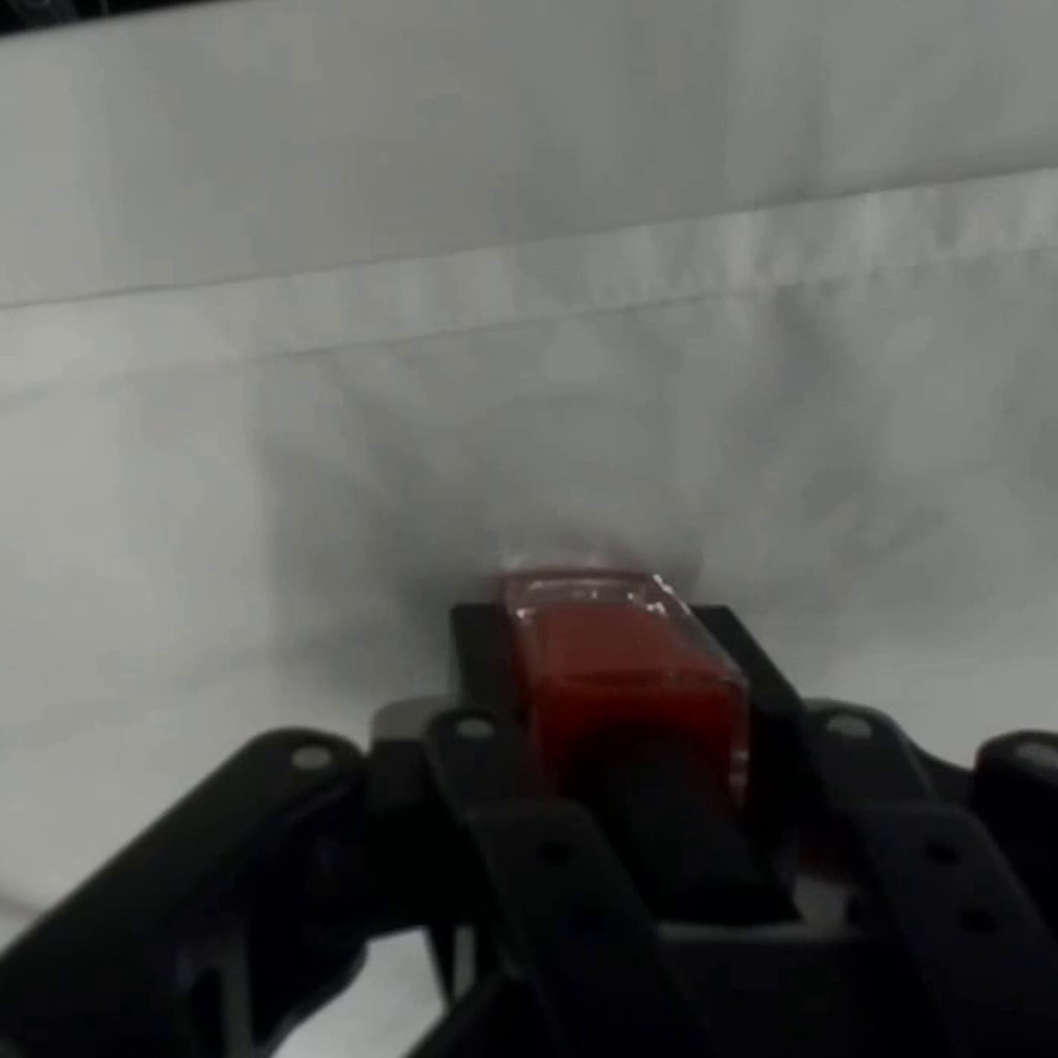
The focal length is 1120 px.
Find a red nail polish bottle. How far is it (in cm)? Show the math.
Location: (631, 685)
Edge pixels: (515, 669), (747, 689)
Size in the image = √((747 - 515)² + (689 - 669)²) = 233 px
Real size ≈ 2.8 cm
Distance from the camera = focal length × real size / size in the image = 1120 × 2.8 / 233 = 13.5 cm
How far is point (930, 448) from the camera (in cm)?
17.3
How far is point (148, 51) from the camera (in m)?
0.16
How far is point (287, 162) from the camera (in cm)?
16.0
